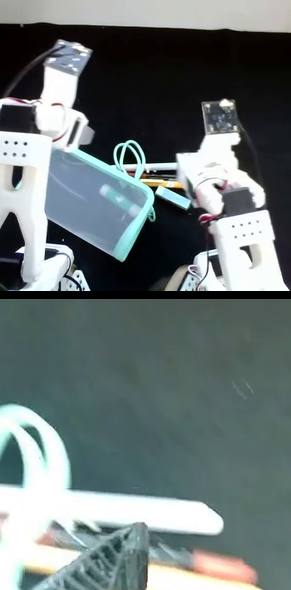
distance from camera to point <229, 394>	25 centimeters
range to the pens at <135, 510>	23 centimeters
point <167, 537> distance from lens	23 centimeters
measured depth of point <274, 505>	23 centimeters
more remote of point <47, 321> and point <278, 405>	point <47, 321>
